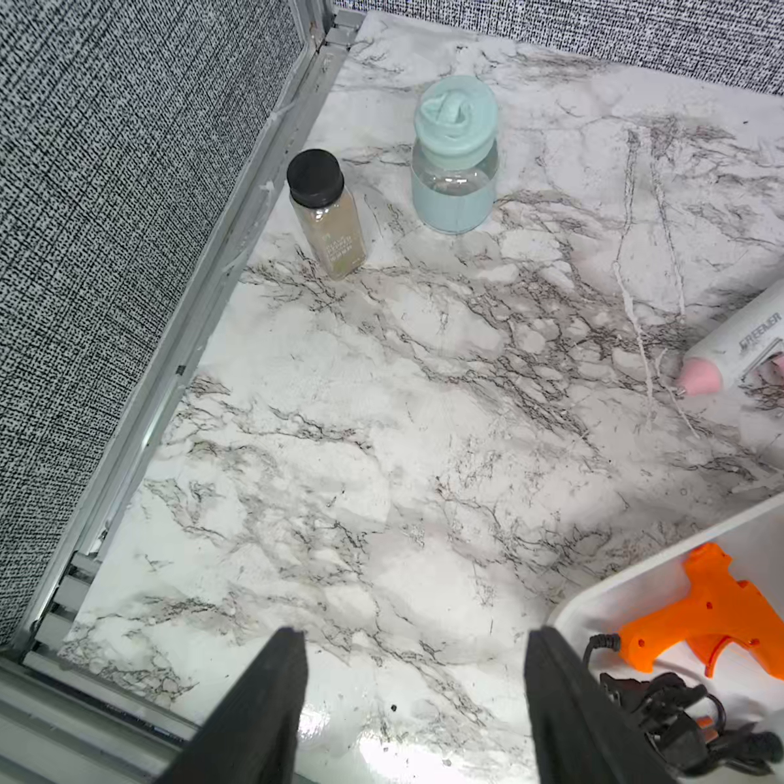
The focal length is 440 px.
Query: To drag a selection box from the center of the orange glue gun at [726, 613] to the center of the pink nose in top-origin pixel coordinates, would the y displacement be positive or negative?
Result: negative
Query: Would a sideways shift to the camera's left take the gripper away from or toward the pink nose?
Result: away from
